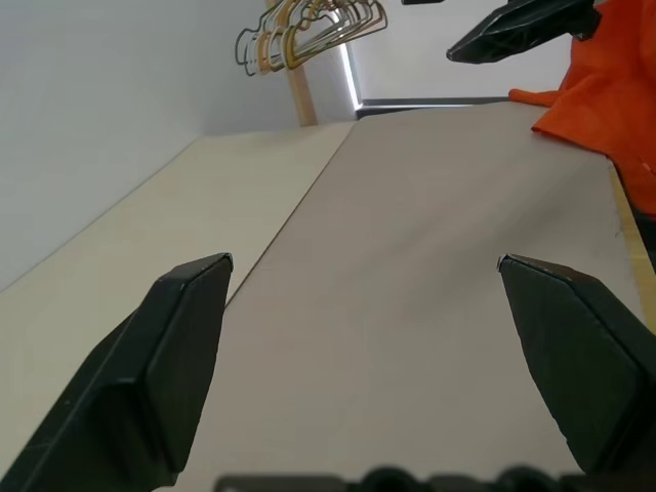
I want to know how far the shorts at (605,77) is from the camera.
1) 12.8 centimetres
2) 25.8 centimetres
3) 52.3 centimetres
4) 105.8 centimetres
3
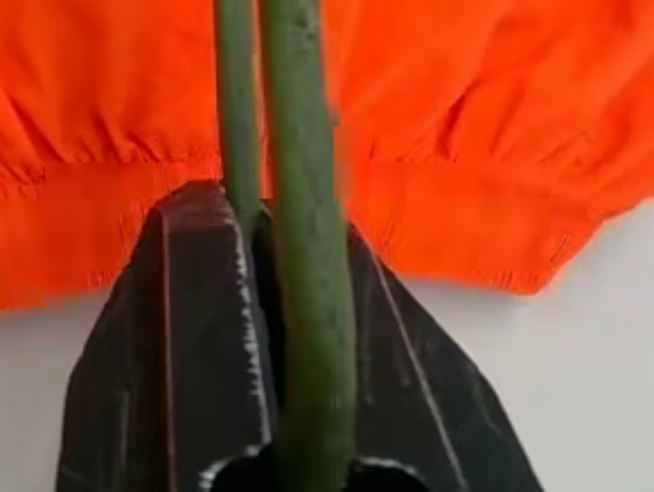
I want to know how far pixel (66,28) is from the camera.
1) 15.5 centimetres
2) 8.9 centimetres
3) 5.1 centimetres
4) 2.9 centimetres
1
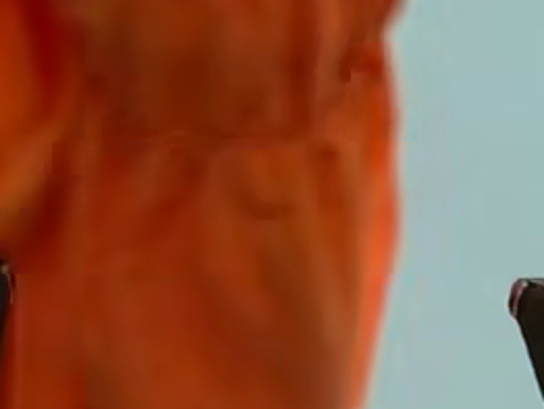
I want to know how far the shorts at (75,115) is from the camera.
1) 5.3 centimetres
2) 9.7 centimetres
2
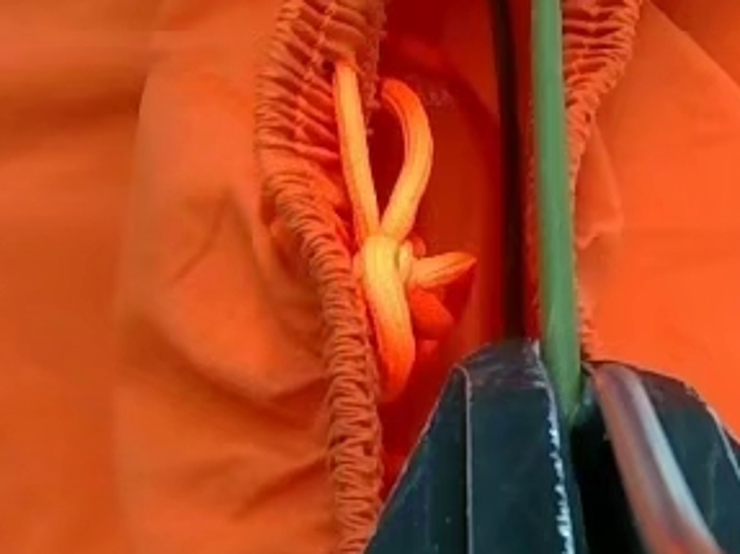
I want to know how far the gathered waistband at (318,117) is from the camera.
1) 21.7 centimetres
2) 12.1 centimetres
2
